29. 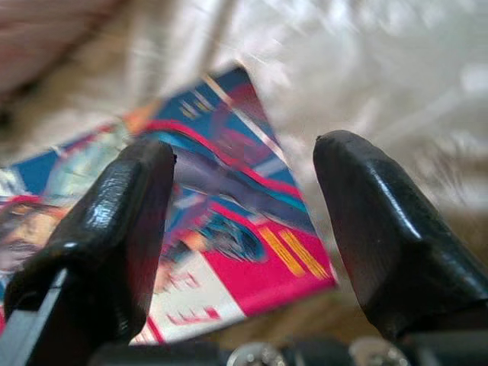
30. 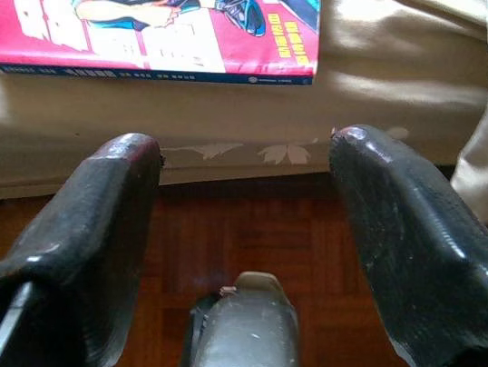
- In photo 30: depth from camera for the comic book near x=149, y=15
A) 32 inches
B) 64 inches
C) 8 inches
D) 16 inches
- C
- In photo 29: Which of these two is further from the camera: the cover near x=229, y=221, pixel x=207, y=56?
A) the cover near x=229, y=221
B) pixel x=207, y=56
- B
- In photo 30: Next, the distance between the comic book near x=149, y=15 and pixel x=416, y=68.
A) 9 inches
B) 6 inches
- B
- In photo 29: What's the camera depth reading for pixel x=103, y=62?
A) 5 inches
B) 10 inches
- B
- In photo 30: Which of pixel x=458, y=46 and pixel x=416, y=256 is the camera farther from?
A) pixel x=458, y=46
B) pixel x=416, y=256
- A
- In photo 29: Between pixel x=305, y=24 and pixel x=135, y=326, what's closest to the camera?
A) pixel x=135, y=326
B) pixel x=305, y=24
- A
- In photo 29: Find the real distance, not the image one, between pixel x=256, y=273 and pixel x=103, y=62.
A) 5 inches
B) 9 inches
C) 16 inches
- B
